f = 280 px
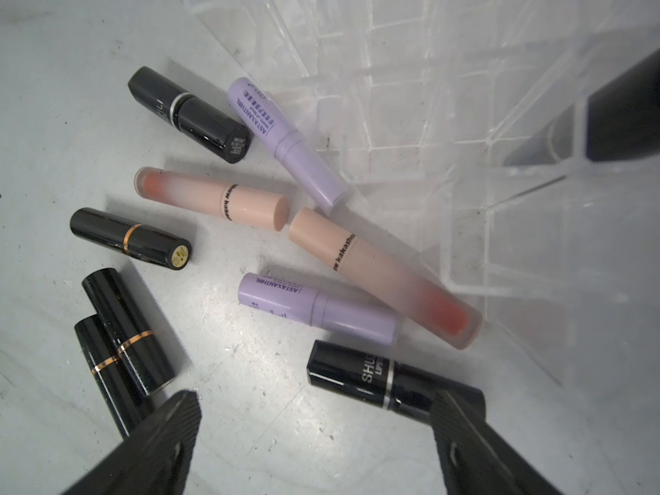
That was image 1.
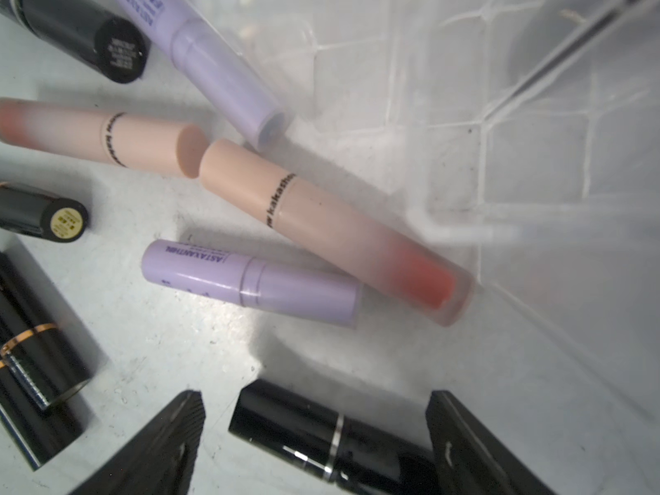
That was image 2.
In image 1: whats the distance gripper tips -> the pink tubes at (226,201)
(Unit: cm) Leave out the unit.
10.0
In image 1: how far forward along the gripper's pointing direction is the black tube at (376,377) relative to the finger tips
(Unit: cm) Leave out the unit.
2.6
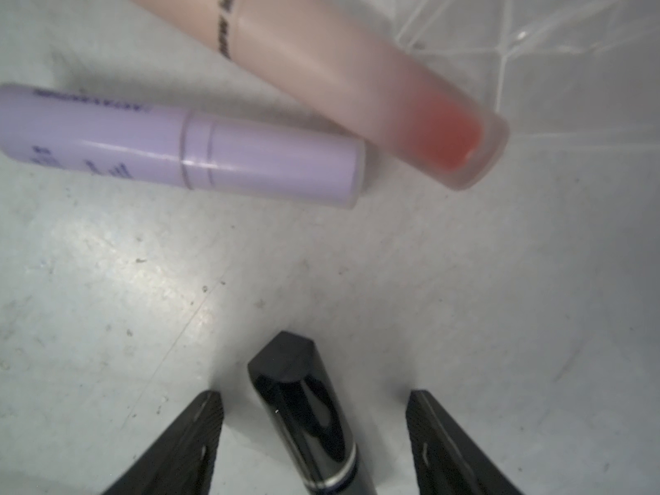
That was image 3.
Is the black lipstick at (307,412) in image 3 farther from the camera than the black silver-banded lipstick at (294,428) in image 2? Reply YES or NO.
NO
